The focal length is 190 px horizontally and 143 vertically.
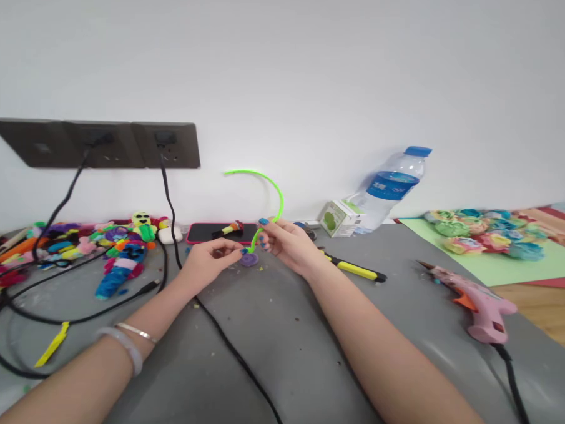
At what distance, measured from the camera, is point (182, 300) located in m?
0.23

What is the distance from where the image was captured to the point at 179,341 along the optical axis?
0.713 feet

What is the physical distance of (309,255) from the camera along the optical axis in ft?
0.89

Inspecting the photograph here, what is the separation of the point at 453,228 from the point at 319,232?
28.7 cm

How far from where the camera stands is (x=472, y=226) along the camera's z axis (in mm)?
533

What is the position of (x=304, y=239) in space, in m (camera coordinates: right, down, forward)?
(0.028, 0.051, 0.286)

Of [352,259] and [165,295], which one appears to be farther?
[352,259]

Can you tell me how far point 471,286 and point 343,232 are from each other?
20.1 cm

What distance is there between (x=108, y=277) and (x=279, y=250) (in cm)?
26.9

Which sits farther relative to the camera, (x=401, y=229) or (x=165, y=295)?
(x=401, y=229)

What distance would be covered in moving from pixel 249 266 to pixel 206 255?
0.315 feet

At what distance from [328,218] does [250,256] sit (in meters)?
0.21

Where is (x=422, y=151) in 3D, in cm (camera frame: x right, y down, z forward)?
(21.0, -12.3, 36.4)

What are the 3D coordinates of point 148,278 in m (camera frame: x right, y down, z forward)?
(-0.216, 0.144, 0.275)

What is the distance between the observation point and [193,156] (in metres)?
0.28

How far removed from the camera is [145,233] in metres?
0.31

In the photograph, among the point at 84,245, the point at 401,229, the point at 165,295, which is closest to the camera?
the point at 165,295

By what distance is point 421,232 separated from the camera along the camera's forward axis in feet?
1.74

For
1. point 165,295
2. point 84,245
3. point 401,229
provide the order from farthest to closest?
point 401,229 → point 84,245 → point 165,295

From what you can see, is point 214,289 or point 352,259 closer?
point 214,289

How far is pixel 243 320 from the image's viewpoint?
0.26 metres

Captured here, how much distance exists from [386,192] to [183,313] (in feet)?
1.37

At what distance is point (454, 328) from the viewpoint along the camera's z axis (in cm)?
32.3
